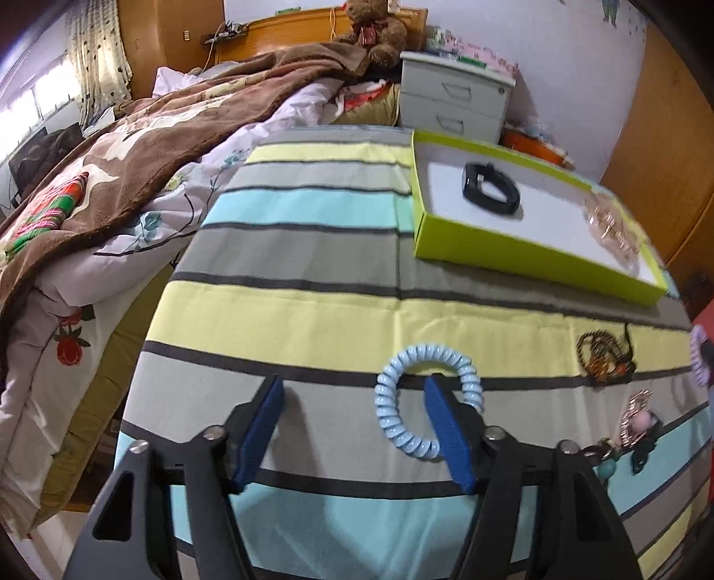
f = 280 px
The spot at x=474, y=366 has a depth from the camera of 12cm.
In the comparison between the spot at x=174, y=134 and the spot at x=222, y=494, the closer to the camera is the spot at x=222, y=494.
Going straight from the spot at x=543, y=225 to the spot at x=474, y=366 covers 17cm.
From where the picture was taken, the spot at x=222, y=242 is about 18cm away.
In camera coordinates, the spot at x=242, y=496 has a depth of 9cm.
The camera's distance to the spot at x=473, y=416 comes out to 8cm.
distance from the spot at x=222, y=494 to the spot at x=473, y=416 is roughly 8cm
